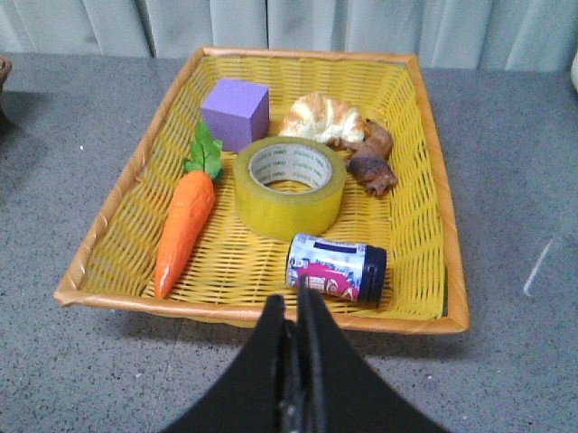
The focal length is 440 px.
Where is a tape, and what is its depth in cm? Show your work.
Location: (275, 214)
Endpoints: (235, 188), (342, 188)
Apparent size = 342 - 235 = 107 px
Actual size ≈ 10.1 cm
Depth = focal length × actual size / apparent size = 440 × 10.1 / 107 = 41.5 cm
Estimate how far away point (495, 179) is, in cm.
50.8
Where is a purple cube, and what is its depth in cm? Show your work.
Location: (236, 107)
Endpoints: (234, 79), (234, 151)
Apparent size = 151 - 79 = 72 px
Actual size ≈ 8.2 cm
Depth = focal length × actual size / apparent size = 440 × 8.2 / 72 = 50.1 cm
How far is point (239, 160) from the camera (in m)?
0.438
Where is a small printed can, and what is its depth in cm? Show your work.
Location: (344, 270)
Endpoints: (287, 260), (383, 276)
Apparent size = √((383 - 287)² + (276 - 260)²) = 97 px
Actual size ≈ 7.6 cm
Depth = focal length × actual size / apparent size = 440 × 7.6 / 97 = 34.5 cm
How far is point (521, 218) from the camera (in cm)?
46.1
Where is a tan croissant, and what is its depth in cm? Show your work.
Location: (318, 117)
Endpoints: (290, 112), (363, 124)
Apparent size = √((363 - 290)² + (124 - 112)²) = 74 px
Actual size ≈ 8.3 cm
Depth = focal length × actual size / apparent size = 440 × 8.3 / 74 = 49.4 cm
